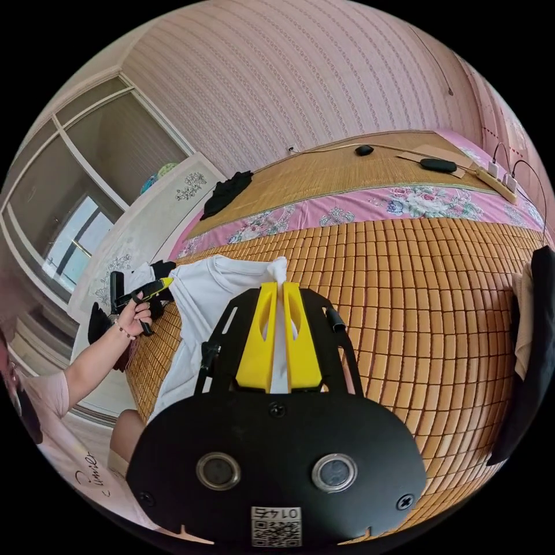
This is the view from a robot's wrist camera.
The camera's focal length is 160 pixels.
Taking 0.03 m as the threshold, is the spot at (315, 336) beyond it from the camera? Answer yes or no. Yes.
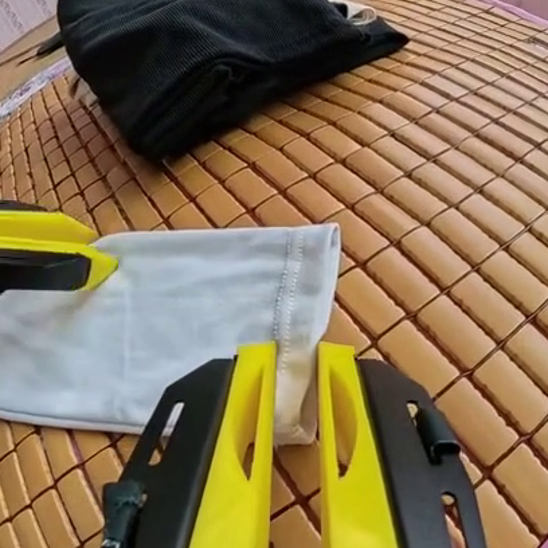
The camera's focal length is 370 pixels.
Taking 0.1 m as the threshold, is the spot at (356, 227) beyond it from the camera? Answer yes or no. Yes.
